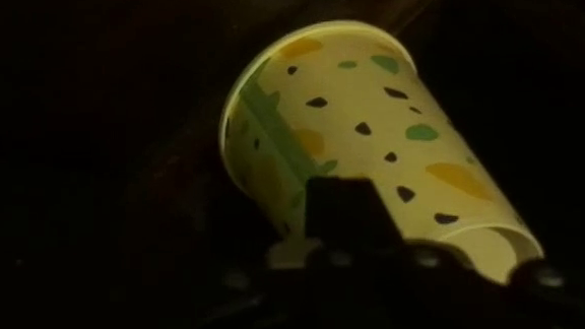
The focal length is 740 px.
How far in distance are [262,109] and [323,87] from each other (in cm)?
2.6

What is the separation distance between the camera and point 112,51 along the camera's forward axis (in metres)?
0.265

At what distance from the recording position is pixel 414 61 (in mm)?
325

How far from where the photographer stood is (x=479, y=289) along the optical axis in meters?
0.118

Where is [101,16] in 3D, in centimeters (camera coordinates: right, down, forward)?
(-6.7, -5.2, 25.3)

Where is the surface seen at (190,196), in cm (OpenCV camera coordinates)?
(-4.4, 1.4, 31.4)

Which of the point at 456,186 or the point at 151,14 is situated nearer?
the point at 456,186

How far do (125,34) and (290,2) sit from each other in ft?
0.216

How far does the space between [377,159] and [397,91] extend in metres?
0.036

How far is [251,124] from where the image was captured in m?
0.281

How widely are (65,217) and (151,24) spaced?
7.8cm

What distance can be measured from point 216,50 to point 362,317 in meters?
0.197

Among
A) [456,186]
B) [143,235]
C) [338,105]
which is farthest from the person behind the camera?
[143,235]

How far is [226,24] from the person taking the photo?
279 millimetres

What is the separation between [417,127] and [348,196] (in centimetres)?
9.8

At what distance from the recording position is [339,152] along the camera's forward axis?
24.5 centimetres

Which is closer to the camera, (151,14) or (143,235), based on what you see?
(151,14)

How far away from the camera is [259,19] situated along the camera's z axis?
285mm

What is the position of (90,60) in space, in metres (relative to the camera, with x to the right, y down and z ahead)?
(-0.073, -0.038, 0.263)

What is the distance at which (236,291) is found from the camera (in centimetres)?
11.6

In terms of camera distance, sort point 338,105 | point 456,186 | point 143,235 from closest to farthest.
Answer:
point 456,186, point 338,105, point 143,235

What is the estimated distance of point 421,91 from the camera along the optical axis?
272 millimetres
